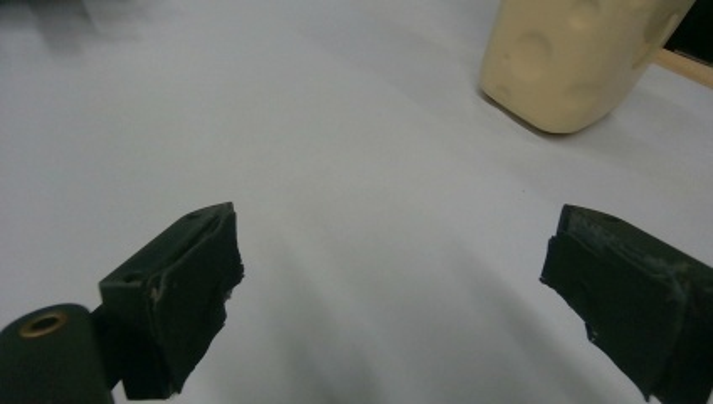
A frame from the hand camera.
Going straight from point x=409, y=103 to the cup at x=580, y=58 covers 4 in.
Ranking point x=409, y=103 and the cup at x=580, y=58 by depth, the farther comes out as point x=409, y=103.
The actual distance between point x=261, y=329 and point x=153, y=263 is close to 4 in.
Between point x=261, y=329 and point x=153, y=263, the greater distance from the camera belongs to point x=261, y=329.
